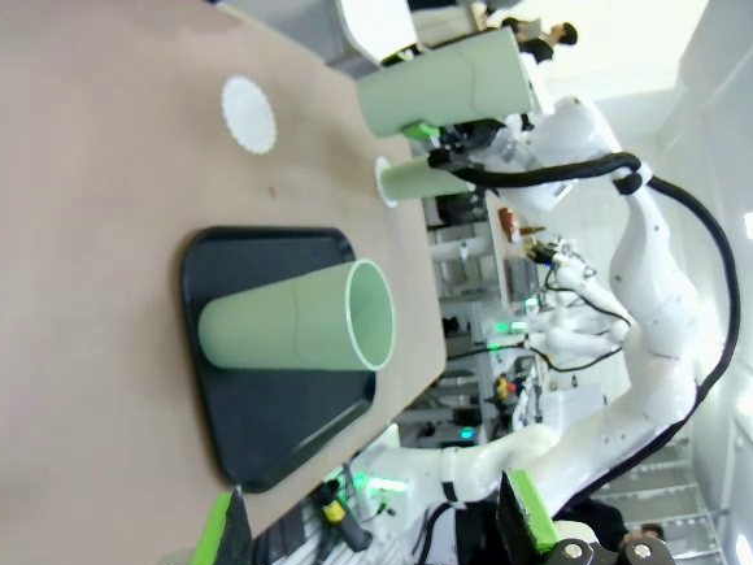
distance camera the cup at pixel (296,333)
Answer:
~35.1cm
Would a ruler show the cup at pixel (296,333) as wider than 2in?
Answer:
yes
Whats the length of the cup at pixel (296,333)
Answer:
~17.4cm
